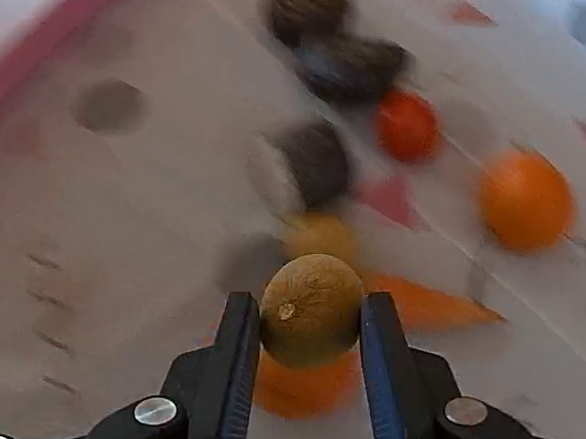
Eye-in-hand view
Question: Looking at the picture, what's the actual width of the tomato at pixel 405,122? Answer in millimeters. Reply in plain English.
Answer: From the image, the width of the tomato at pixel 405,122 is estimated at 27 millimeters.

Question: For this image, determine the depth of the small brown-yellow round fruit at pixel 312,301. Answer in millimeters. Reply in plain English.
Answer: Looking through the camera, the small brown-yellow round fruit at pixel 312,301 is about 122 millimeters away.

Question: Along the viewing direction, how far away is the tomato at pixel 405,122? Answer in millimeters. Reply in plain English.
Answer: In camera coordinates, the tomato at pixel 405,122 has a depth of 225 millimeters.

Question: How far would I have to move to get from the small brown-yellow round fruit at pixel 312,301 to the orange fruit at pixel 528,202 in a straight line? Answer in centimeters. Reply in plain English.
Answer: A string stretched from the small brown-yellow round fruit at pixel 312,301 to the orange fruit at pixel 528,202 would measure 11.7 centimeters.

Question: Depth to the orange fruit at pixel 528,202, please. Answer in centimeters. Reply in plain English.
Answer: The orange fruit at pixel 528,202 appears at a camera distance of 20.0 centimeters.

